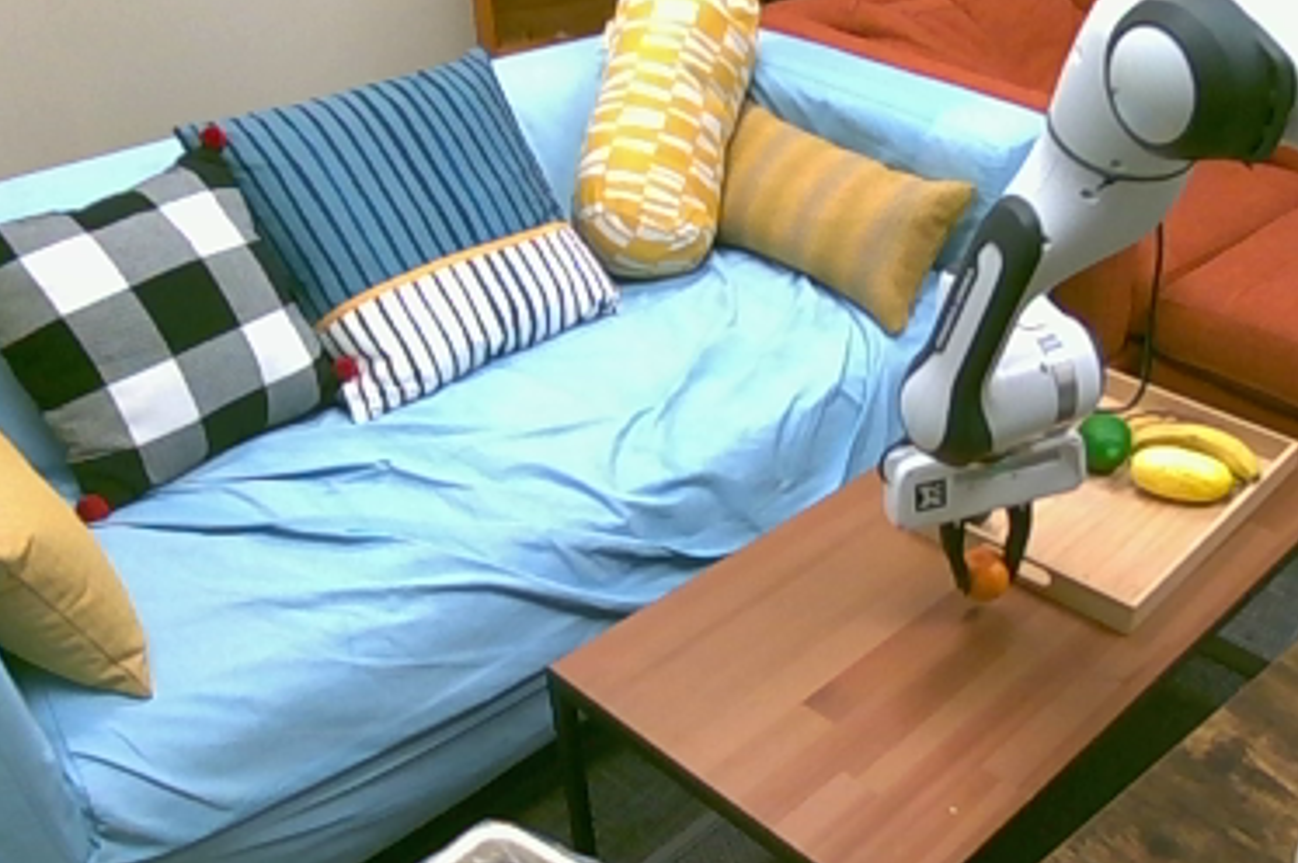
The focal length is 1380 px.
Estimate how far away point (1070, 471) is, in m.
1.332
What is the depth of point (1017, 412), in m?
1.120
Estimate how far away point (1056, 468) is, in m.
1.325
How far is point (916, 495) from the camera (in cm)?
129.2
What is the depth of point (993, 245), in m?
1.023
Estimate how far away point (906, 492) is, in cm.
128.6
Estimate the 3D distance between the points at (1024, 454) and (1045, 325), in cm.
18.5
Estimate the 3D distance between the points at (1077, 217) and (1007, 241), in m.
0.055
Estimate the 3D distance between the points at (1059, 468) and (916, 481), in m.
0.147
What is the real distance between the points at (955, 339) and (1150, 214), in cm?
17.9
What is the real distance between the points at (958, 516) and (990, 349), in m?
0.294
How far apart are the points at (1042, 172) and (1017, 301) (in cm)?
9.4
